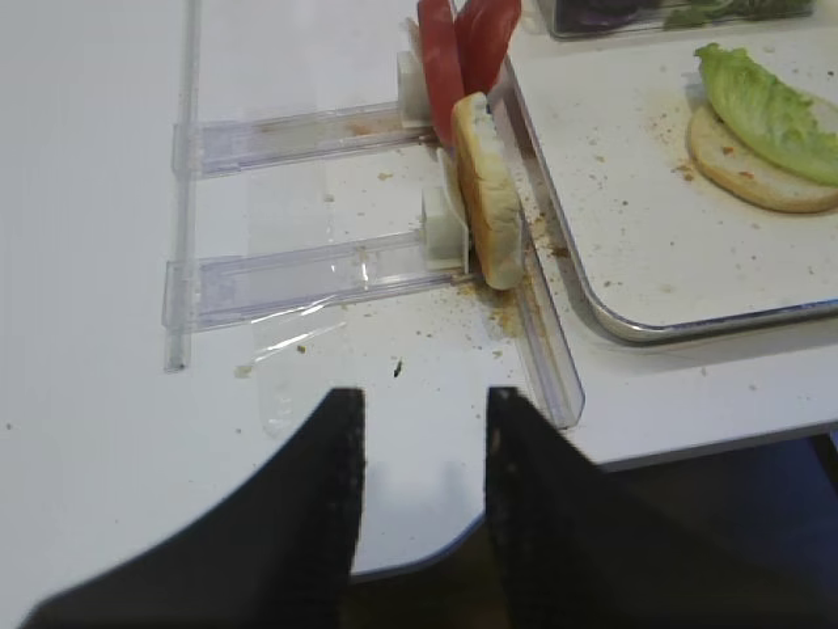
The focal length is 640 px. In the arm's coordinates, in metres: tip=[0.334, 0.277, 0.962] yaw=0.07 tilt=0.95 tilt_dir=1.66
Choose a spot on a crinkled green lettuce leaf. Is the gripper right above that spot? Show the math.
Crinkled green lettuce leaf: pixel (769, 114)
Where the gripper would land: (432, 577)
Offset right in the picture ≈ 0.179 m
Offset up in the picture ≈ 0.215 m
Picture right, in the arm's axes = (cos(yaw), sin(yaw)) = (cos(0.07), sin(0.07)) = (0.998, 0.070)
Picture up, in the arm's axes = (-sin(yaw), cos(yaw)) = (-0.070, 0.998)
Move = offset right * picture right + offset up * picture up = 0.179 * (0.998, 0.070) + 0.215 * (-0.070, 0.998) = (0.164, 0.227) m
Target = tip + move = (0.334, 0.277) + (0.164, 0.227) = (0.498, 0.504) m
Length of the move = sqrt(0.164^2 + 0.227^2) = 0.280 m
Lined up (within 0.02 m)? 0.280 >= 0.02, so no
